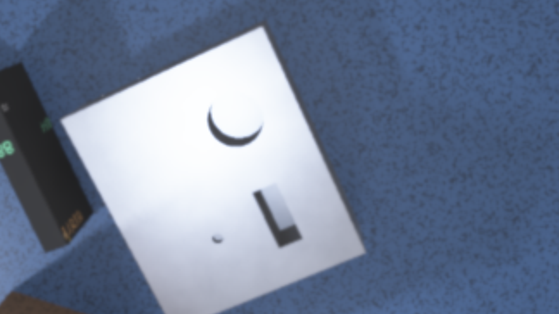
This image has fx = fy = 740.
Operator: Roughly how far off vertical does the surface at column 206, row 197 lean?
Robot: about 90°
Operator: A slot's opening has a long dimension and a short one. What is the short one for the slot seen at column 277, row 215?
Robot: about 16 millimeters
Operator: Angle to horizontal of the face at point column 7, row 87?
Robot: about 90°
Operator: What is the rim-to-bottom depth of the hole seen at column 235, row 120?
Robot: about 28 millimeters
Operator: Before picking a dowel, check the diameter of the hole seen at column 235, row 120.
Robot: about 35 millimeters
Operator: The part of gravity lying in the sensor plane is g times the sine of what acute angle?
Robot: about 15°
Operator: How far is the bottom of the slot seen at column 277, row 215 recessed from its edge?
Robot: about 33 millimeters
